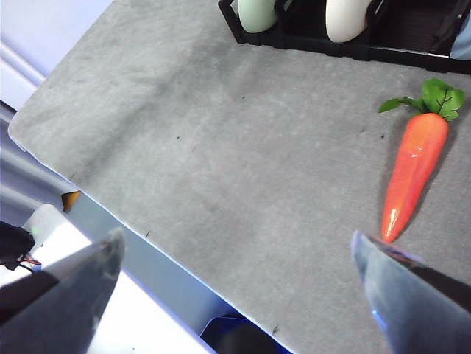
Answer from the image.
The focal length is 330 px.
- the carrot seen at (412,172) approach-axis distance ahead of gripper: 0.194 m
- lateral correction for the carrot seen at (412,172): right
